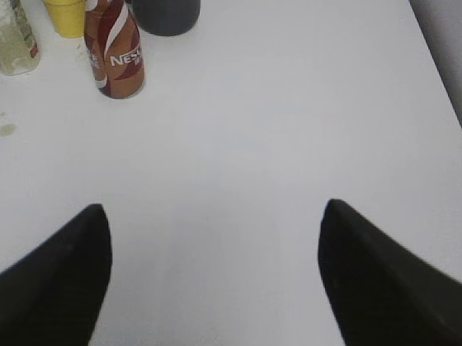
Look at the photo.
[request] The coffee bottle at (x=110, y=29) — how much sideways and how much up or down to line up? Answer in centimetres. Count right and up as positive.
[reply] [-9.8, +1.6]
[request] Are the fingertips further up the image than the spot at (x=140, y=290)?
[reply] Yes.
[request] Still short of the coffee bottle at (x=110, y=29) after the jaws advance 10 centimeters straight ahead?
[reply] Yes.
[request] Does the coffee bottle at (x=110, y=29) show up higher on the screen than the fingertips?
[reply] Yes.
